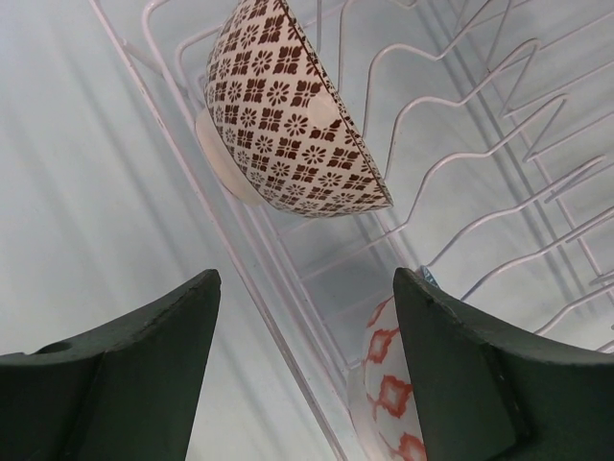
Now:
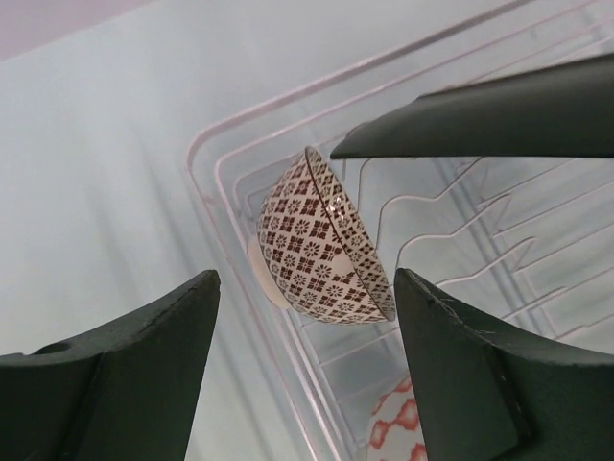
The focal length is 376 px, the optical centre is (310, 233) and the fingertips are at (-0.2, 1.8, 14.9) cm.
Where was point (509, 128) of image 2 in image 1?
out of view
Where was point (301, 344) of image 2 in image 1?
[277, 258]
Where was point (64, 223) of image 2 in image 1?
out of view
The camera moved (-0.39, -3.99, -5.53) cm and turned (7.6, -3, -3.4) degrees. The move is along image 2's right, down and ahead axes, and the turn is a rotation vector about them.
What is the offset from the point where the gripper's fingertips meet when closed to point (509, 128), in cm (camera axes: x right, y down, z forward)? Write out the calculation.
In image 1: out of view, so can't triangulate
Depth by eye ~ 14.8 cm
Right of the camera = (x - centre x) * depth / focal length = (509 - 310) * 14.8 / 376 = 7.8 cm
Down from the camera = (y - centre y) * depth / focal length = (128 - 233) * 14.8 / 376 = -4.1 cm
Offset = (right, down, depth) - fingertips = (7.8, -4.1, 14.8) - (-0.2, 1.8, 14.9) = (8.0, -5.9, -0.1) cm
Between the fingers? no
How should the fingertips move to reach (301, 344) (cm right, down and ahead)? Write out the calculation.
In image 1: (277, 258)
Lens distortion: small
With the camera's turn undone = (277, 258) rotated by (-7.6, 3, 3.4) degrees = (293, 307)
Shift in y = 307 - 344 = -37 px
Pixels from centre = 307 - 233 = 74 px
Depth = (focal length * move down - pixels from centre * move ahead) / shift = (376 * (-3.99) - 74 * (-5.53)) / (-37) = (-1500.24 - (-409.22)) / (-37) = -1091.02 / (-37) = 29.5 cm
Right of the camera = (x - centre x) * depth / focal length = (301 - 310) * 29.5 / 376 = -0.7 cm
Down from the camera = (y - centre y) * depth / focal length = (344 - 233) * 29.5 / 376 = 8.7 cm
Offset = (right, down, depth) - fingertips = (-0.7, 8.7, 29.5) - (-0.2, 1.8, 14.9) = (-0.5, 6.9, 14.6) cm
Between the fingers? no
